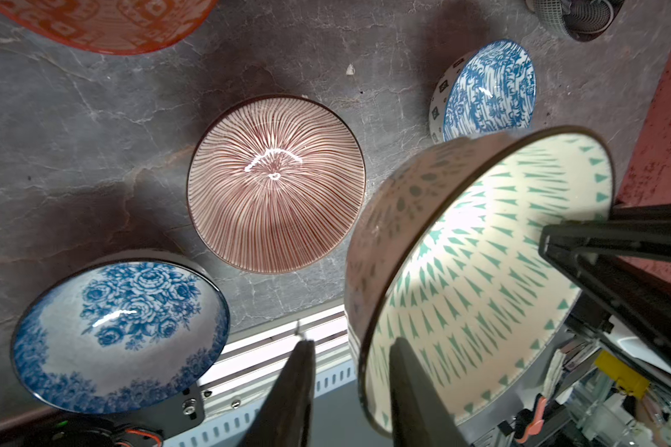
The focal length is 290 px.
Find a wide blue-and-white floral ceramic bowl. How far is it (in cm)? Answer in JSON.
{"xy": [121, 336], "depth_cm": 22.5}
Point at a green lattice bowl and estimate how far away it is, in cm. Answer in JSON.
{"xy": [452, 283], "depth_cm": 15.3}
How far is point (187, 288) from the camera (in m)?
0.24
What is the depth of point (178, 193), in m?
0.23
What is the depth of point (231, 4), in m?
0.20
